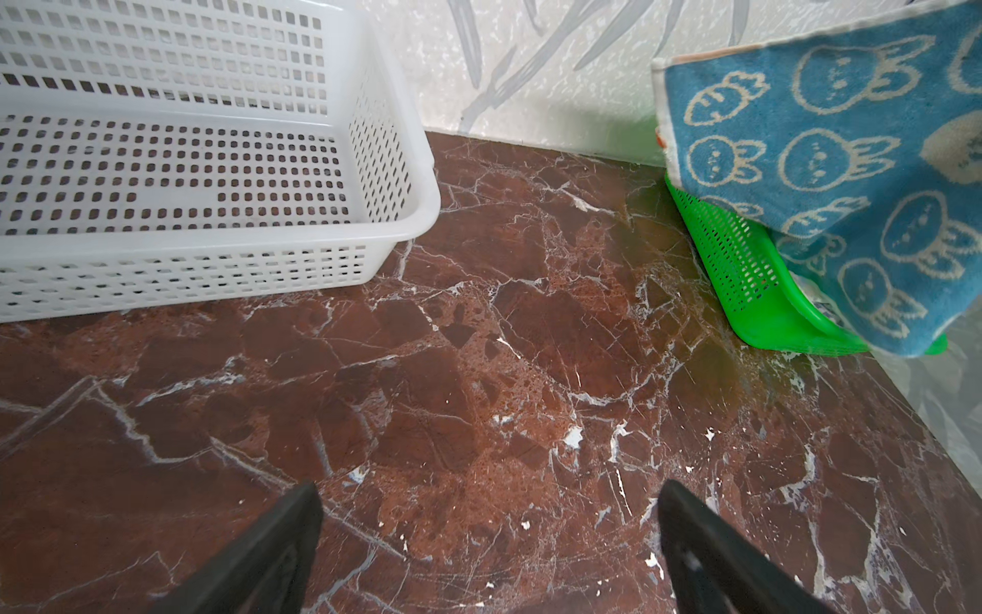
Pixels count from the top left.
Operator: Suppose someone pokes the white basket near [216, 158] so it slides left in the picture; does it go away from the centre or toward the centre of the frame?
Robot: Away from the centre
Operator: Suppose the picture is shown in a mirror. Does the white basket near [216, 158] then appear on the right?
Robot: Yes
